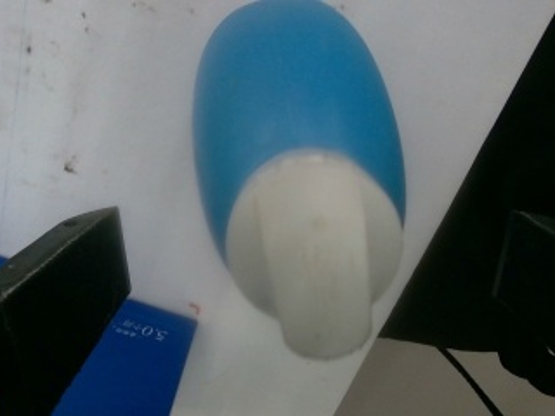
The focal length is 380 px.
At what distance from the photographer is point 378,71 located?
0.234 metres

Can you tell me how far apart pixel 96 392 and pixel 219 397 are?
139 mm

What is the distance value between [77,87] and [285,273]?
9.25 inches

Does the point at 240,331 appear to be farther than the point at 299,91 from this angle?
Yes

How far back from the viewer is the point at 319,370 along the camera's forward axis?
31.3 centimetres

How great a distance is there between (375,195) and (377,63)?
0.194 m

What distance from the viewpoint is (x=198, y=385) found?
318 mm

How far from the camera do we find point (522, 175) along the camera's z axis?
0.356m

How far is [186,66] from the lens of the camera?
23.3 centimetres

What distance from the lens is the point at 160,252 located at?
0.276 meters

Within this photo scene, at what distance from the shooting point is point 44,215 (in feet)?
0.871

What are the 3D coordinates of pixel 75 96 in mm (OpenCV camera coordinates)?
(-130, -72, 238)

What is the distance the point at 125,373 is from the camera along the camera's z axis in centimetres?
22.7

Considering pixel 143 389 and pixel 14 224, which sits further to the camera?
pixel 14 224

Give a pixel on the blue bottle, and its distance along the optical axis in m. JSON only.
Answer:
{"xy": [299, 148], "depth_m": 0.072}

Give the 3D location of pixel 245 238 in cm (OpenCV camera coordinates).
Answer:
(-0.6, 0.5, 6.7)

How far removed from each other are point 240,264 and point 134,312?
9.39 inches

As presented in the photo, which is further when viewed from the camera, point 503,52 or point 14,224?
point 14,224
